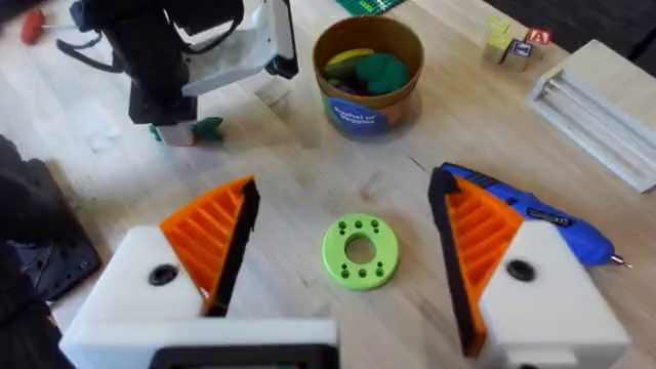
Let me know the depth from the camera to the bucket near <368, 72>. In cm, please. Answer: 45.9 centimetres
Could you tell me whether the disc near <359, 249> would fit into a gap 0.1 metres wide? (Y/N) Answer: Y
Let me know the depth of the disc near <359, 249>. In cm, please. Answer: 44.7 centimetres
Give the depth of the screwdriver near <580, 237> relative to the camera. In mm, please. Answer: 406 millimetres
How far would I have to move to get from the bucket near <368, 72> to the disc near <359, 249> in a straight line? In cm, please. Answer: 21.6 centimetres
